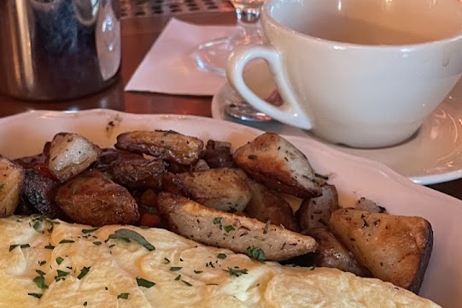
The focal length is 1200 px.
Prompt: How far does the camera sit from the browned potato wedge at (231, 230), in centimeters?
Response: 52.5

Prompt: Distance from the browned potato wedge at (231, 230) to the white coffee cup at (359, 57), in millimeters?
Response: 120

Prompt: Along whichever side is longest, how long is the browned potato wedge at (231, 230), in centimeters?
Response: 7.0

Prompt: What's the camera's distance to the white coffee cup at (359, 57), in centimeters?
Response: 58.7

